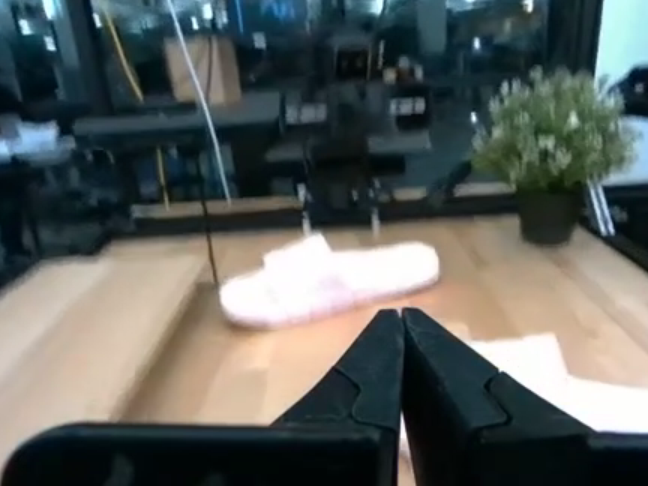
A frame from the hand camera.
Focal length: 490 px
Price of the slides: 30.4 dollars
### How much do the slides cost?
The slides cost 30.4 dollars.

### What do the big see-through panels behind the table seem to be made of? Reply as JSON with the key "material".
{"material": "glass"}

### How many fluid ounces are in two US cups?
There are 16 US fluid ounces in two US cups.

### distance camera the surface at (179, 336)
about 20.6 inches

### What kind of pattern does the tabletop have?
Light wood grain

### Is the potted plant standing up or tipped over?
The potted plant is standing upright.

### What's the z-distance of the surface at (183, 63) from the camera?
about 49.4 inches

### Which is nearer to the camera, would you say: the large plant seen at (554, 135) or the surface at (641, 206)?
the large plant seen at (554, 135)

